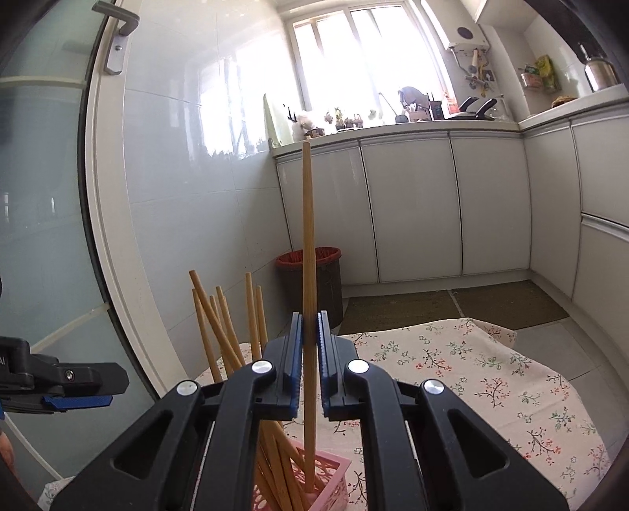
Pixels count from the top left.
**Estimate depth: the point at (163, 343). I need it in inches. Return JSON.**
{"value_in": 14}

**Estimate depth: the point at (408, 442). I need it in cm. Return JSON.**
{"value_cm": 4}

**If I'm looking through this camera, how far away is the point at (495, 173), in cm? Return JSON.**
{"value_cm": 78}

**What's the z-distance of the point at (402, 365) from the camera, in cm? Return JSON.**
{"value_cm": 32}

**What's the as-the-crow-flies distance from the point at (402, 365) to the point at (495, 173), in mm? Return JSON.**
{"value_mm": 979}

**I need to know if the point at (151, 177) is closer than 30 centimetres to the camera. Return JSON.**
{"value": false}

